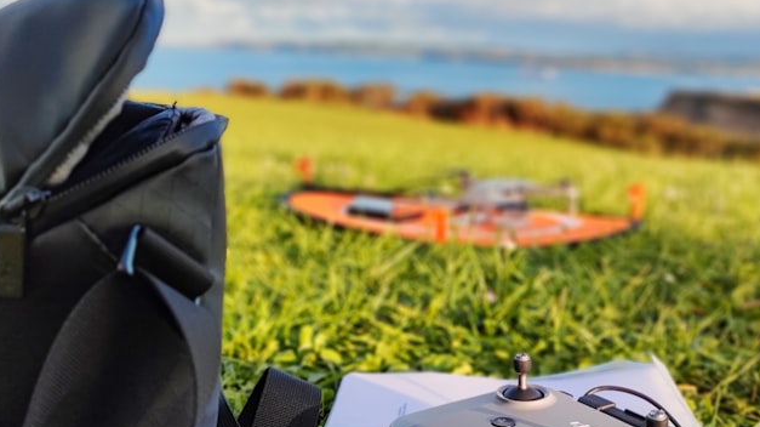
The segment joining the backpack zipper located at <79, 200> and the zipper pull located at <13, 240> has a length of 2.6 cm.
